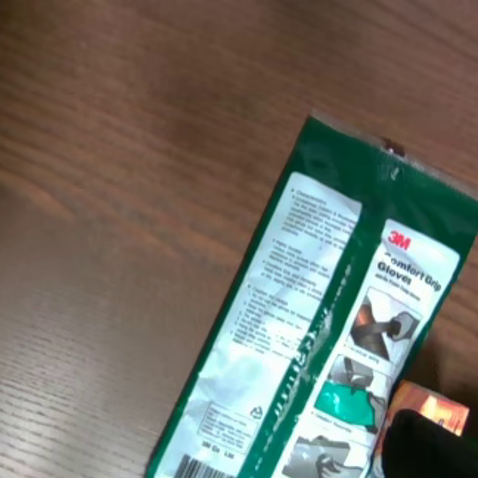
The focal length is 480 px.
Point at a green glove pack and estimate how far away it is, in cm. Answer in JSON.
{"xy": [369, 223], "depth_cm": 31.2}
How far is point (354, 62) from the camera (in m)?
0.32
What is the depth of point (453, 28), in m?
0.32
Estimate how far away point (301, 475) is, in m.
0.31
